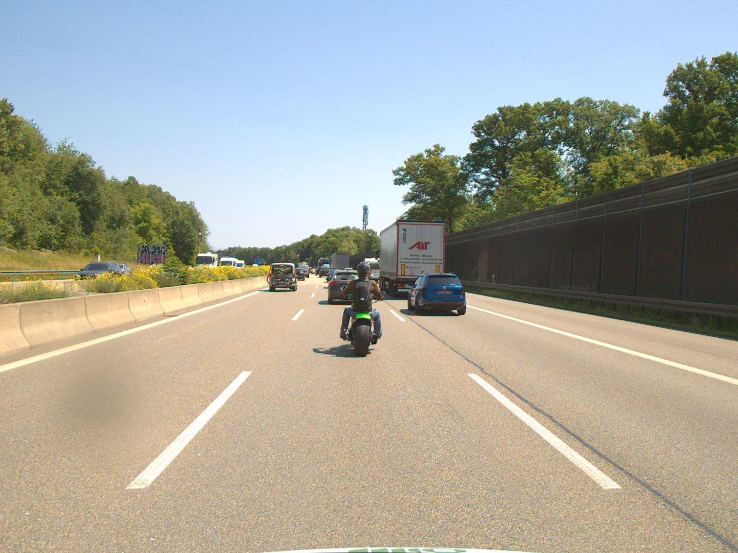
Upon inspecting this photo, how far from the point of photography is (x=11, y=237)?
243ft

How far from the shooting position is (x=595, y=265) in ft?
113

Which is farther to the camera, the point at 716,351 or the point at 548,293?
the point at 548,293

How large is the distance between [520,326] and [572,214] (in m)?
18.9

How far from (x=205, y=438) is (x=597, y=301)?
1093 inches

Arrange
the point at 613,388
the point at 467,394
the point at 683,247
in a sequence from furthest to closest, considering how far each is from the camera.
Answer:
the point at 683,247, the point at 613,388, the point at 467,394

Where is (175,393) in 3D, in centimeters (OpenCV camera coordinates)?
(-240, 137, 921)

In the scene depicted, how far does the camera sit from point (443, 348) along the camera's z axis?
1502 cm

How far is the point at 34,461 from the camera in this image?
585 cm

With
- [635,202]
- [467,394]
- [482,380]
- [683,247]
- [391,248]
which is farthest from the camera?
[391,248]

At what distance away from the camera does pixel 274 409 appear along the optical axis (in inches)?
326

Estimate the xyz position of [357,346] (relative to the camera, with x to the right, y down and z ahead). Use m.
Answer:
(-0.20, 1.15, 12.95)

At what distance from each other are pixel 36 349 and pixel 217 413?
728cm

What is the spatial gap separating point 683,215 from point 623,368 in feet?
51.8

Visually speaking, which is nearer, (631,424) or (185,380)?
(631,424)

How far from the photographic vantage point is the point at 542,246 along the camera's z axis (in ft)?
142

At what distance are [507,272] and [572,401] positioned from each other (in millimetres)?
42947

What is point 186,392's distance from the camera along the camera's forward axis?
30.3 ft

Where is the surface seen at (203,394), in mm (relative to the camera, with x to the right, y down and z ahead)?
(-2029, 1384, 9137)

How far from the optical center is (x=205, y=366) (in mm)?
11755

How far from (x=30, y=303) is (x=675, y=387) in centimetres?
1133

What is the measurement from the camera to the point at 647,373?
453 inches

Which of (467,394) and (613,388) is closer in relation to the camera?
(467,394)
